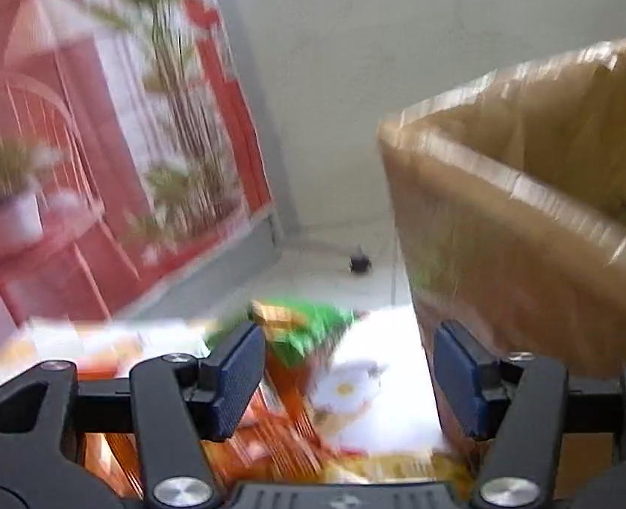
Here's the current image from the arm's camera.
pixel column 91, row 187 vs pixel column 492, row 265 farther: pixel column 91, row 187
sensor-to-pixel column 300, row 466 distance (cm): 29.2
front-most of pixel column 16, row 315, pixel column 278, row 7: pixel column 16, row 315
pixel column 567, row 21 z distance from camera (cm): 132.4
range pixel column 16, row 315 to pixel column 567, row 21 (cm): 153.6
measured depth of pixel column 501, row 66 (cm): 143.3
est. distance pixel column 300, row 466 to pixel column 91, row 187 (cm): 97.7
